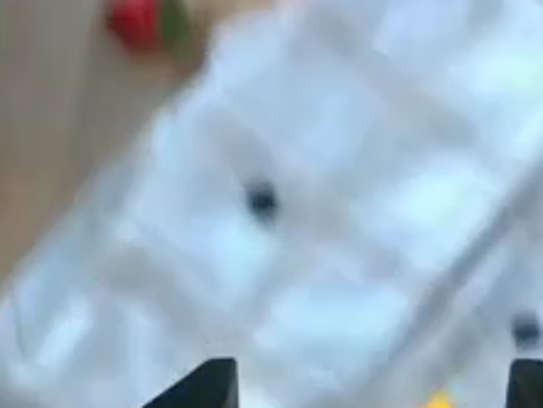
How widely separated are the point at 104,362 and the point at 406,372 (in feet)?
0.469

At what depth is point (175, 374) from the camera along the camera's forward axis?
13.92 inches

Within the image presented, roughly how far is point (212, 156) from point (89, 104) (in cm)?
7.2

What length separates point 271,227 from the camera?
0.372m

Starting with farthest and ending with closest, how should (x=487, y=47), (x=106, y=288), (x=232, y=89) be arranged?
(x=487, y=47)
(x=232, y=89)
(x=106, y=288)

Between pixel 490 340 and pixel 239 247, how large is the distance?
0.139m

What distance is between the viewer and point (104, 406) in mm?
340

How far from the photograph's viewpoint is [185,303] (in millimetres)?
357

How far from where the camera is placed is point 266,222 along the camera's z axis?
0.371 metres

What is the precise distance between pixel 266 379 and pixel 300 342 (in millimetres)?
23

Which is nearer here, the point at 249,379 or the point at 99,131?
the point at 249,379

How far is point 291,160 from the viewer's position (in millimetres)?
382

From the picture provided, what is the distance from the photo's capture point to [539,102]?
411mm

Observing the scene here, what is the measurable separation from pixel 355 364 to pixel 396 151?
0.109m

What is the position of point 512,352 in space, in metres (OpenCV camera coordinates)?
(0.124, 0.077, 0.399)

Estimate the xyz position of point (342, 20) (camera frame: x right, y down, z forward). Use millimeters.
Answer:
(36, -91, 403)

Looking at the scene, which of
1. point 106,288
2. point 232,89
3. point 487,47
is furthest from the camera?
point 487,47

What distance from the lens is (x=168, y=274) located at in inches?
14.02

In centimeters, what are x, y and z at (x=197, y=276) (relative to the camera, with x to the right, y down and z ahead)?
(-3.3, 3.3, 35.9)

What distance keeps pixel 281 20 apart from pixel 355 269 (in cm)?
12.6

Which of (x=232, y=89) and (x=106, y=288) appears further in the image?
(x=232, y=89)

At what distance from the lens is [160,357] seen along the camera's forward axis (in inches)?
13.89

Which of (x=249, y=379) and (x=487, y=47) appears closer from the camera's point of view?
(x=249, y=379)
